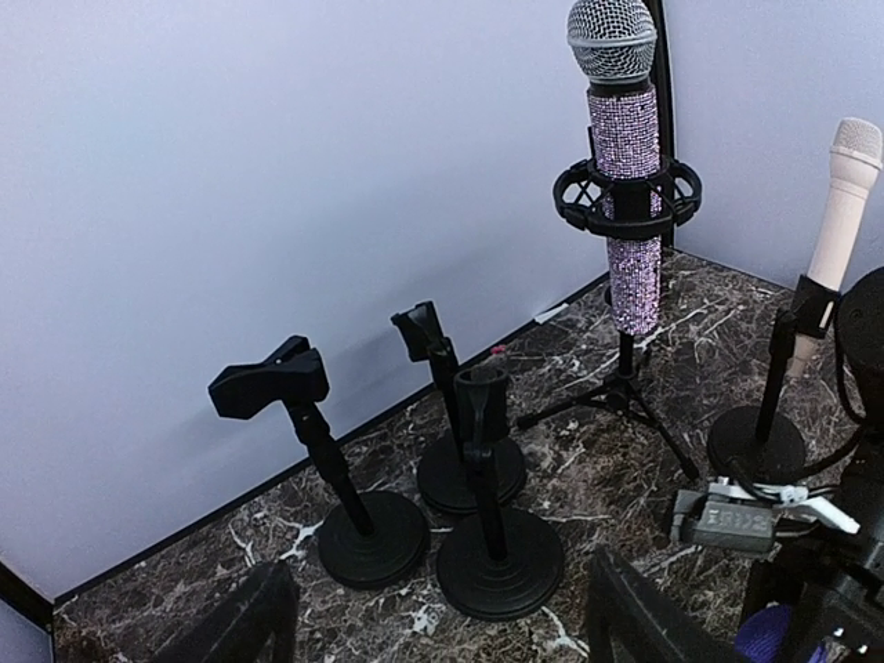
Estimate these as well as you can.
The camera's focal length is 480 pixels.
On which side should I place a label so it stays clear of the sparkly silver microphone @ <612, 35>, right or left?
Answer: left
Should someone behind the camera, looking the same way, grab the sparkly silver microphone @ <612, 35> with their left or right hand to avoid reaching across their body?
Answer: right
